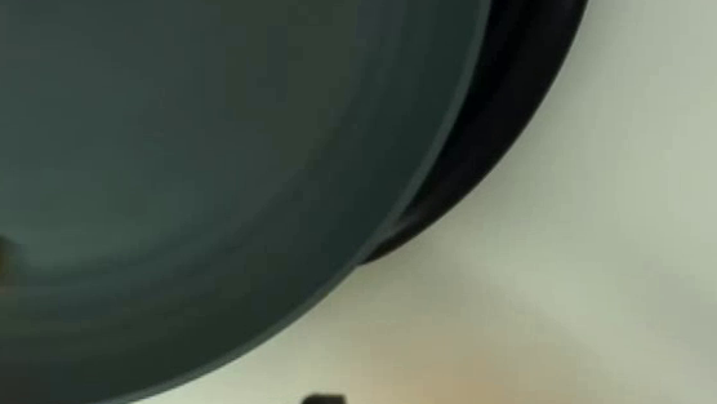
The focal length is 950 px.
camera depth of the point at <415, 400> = 29.3 centimetres
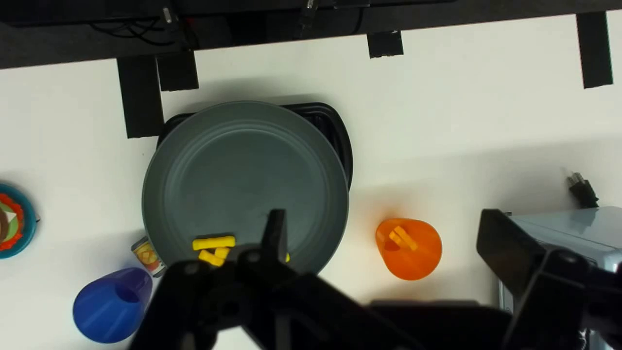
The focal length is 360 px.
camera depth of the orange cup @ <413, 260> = 44.2 centimetres
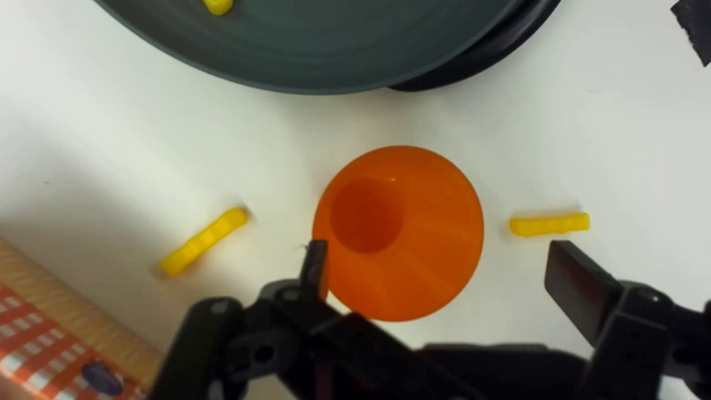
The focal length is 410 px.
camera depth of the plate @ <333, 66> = 20.2 centimetres
